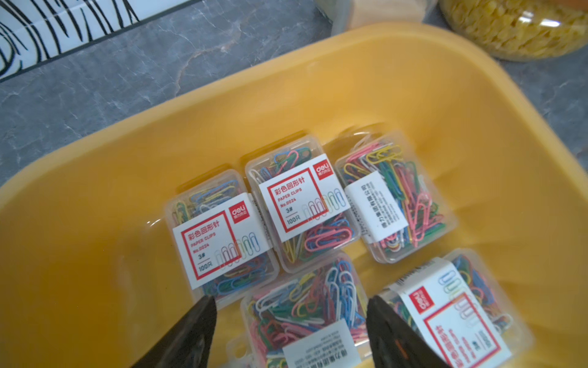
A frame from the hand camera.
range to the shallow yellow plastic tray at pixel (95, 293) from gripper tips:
113 mm.
